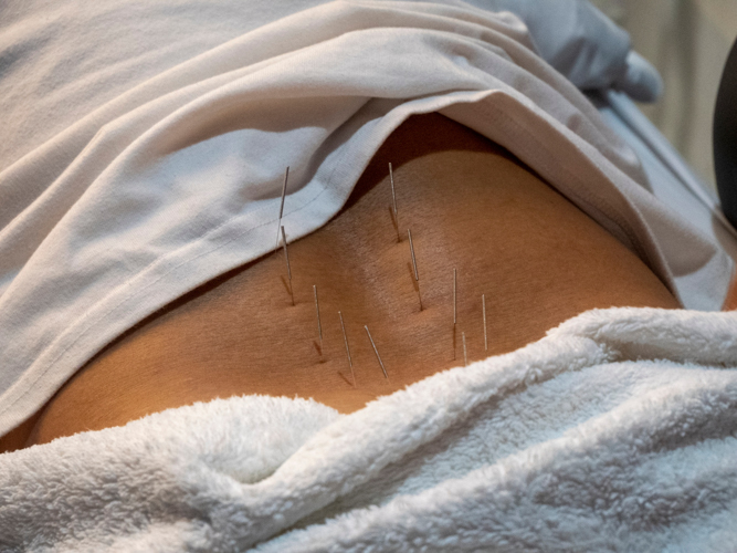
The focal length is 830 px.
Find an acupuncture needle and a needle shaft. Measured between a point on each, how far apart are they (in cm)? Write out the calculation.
Acupuncture needle: pixel (454, 309), depth ≈ 41.7 cm
Needle shaft: pixel (282, 205), depth ≈ 44.2 cm
Gap across the image ≈ 10.5 cm
Depth gap = 44.2 − 41.7 = 2.5 cm
Total distance = √(gap across the image² + depth gap²) = √(10.5² + 2.5²) = 10.8 cm
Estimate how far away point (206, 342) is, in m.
0.396
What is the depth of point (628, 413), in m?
0.314
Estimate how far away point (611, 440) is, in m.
0.307
